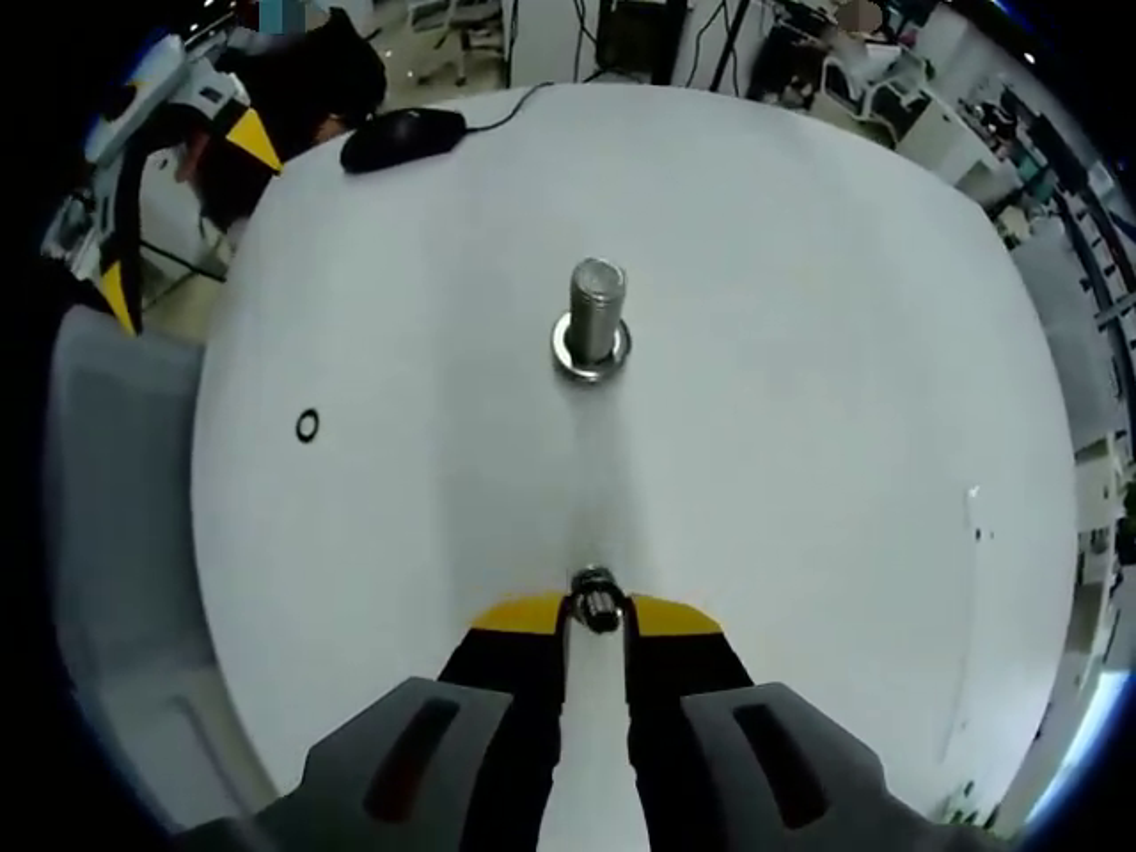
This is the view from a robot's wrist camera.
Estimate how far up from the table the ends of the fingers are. The tips are 3.1cm up.
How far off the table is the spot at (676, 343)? Its height is 0.0cm.
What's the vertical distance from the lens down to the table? The camera is at 16.7cm.
